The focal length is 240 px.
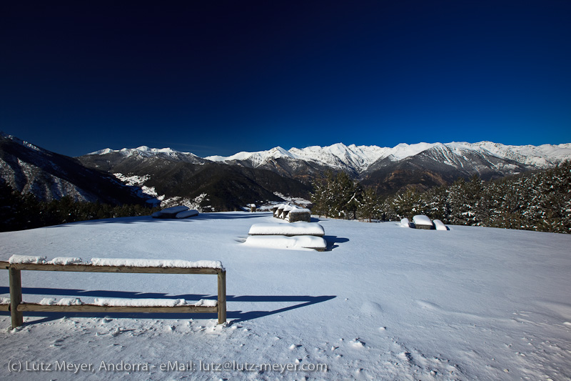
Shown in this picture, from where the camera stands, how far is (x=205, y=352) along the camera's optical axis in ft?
11.0

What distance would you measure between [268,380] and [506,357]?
3355 millimetres

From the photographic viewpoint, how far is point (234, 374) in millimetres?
2957

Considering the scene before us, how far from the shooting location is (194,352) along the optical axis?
3352mm

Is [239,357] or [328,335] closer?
[239,357]

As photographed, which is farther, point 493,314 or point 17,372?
point 493,314

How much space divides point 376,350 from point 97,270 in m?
4.57

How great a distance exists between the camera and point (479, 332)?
4062 mm

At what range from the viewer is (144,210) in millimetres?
46938

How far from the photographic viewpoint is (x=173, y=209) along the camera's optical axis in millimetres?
19359

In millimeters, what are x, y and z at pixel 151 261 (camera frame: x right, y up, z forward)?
(-2317, -1236, 4129)

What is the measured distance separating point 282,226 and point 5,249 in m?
10.0

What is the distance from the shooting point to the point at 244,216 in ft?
77.1

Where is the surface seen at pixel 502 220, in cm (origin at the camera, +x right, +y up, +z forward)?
(2991, -413, 3281)

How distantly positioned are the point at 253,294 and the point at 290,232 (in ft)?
16.2

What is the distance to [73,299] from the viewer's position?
390cm

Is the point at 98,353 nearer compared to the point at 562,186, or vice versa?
the point at 98,353

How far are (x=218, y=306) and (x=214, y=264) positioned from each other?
0.71 m

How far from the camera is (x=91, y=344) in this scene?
3508 millimetres

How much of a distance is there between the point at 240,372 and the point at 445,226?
57.9 ft

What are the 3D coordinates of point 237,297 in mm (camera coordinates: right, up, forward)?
(-1102, -2432, 5453)

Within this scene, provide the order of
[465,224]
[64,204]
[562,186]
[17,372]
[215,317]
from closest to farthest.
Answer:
[17,372] < [215,317] < [562,186] < [64,204] < [465,224]

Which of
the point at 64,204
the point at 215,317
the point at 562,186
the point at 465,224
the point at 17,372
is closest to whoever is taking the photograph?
the point at 17,372
